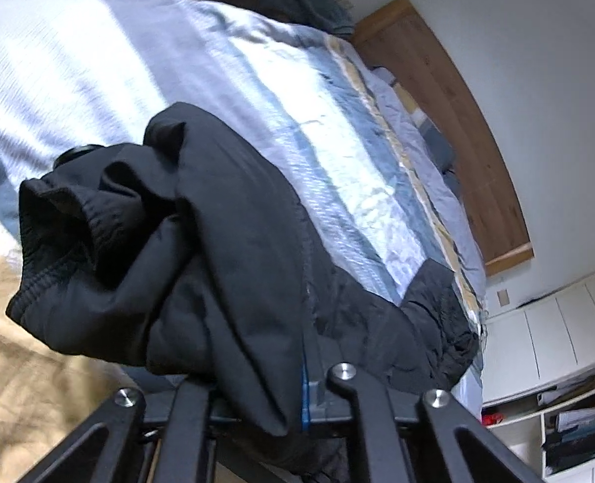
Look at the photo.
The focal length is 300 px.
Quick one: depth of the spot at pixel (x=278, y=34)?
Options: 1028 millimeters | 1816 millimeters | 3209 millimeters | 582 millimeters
582 millimeters
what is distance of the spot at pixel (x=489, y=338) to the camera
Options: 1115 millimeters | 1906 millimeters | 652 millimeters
1906 millimeters
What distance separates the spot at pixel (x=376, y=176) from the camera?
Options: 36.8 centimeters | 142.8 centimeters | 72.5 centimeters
72.5 centimeters
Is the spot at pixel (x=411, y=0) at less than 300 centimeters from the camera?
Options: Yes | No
Yes
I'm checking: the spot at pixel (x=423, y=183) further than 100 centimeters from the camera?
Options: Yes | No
Yes
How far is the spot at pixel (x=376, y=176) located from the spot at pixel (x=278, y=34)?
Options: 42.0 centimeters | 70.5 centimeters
42.0 centimeters
